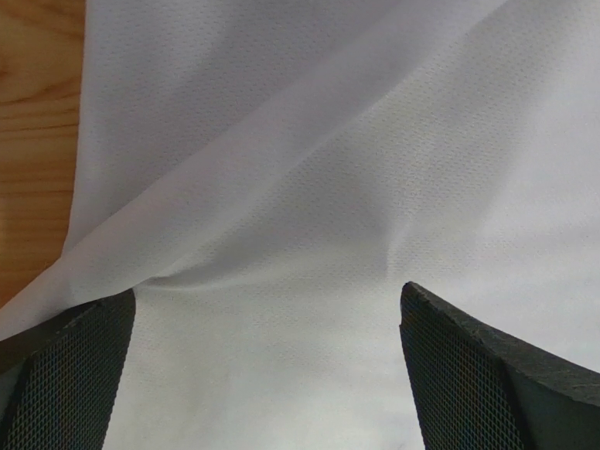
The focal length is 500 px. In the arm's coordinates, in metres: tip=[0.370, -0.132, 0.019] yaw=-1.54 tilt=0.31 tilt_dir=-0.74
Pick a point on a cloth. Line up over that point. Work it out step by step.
Cloth: at (323, 177)
Spot straight below the gripper: (263, 285)
Offset right in the picture ≈ 0.017 m
Offset up in the picture ≈ 0.034 m
Picture right, in the arm's axes = (cos(yaw), sin(yaw)) = (cos(-1.54), sin(-1.54)) = (0.031, -1.000)
Picture up, in the arm's axes = (-sin(yaw), cos(yaw)) = (1.000, 0.031)
Move = offset right × picture right + offset up × picture up = 0.017 × (0.031, -1.000) + 0.034 × (1.000, 0.031) = (0.035, -0.016) m
New position = tip + move = (0.370, -0.132) + (0.035, -0.016) = (0.405, -0.148) m
Distance to move = √(0.035² + (-0.016)²) = 0.038 m
Lined up to begin with (within 0.02 m)? 0.038 ≥ 0.02, so no
